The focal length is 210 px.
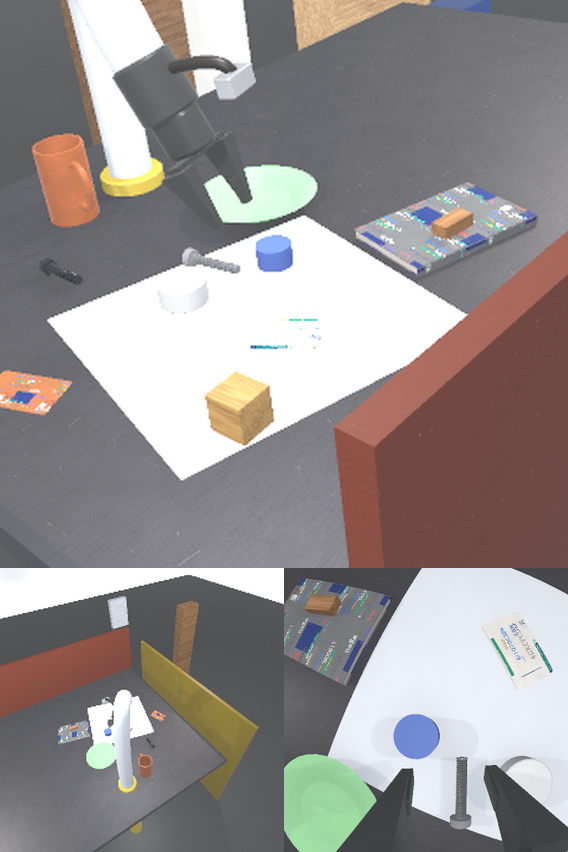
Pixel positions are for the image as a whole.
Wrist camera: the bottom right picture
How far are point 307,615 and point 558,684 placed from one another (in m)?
0.342

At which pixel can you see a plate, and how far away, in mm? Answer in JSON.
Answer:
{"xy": [321, 807], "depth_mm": 228}

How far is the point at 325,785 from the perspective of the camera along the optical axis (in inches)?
9.04

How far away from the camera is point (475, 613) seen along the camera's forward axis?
0.232 meters

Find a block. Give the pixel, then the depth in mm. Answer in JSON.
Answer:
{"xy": [322, 605], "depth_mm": 229}

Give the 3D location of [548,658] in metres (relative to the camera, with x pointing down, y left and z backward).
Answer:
(-0.061, -0.145, -0.217)

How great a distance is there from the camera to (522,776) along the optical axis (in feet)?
0.600

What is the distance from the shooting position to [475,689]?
0.735ft

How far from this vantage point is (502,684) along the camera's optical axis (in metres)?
0.221

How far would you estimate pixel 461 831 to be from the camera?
0.211 m

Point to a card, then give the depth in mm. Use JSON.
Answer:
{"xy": [518, 649], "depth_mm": 221}

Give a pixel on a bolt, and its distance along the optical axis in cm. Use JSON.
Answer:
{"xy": [461, 797], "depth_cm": 20.0}

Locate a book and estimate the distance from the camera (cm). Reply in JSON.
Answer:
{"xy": [328, 633], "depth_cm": 24.0}

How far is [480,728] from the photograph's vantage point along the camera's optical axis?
0.219 m

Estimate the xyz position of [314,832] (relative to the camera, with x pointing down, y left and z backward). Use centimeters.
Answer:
(16.5, 15.1, -22.6)

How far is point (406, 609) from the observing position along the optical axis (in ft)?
0.795

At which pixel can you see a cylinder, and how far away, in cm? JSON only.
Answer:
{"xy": [416, 735], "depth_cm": 20.0}
